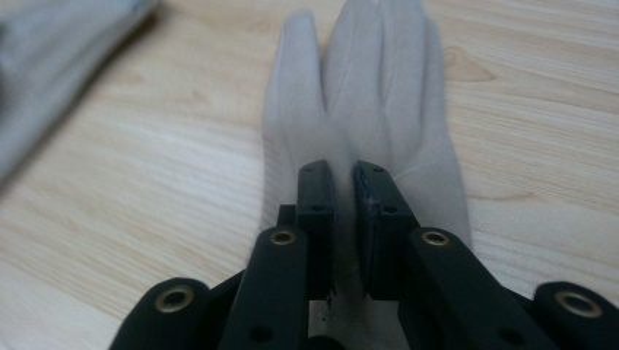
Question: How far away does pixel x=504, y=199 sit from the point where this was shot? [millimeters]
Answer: The camera is 122 mm from pixel x=504, y=199.

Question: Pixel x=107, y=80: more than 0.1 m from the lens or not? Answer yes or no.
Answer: yes

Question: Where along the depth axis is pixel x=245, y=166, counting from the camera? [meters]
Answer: It's 0.132 m away.

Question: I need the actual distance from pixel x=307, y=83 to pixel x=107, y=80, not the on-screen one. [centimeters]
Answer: Roughly 11.3 cm.

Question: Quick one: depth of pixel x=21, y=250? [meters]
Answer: Looks like 0.116 m.

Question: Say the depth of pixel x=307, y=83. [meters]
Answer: Approximately 0.112 m.

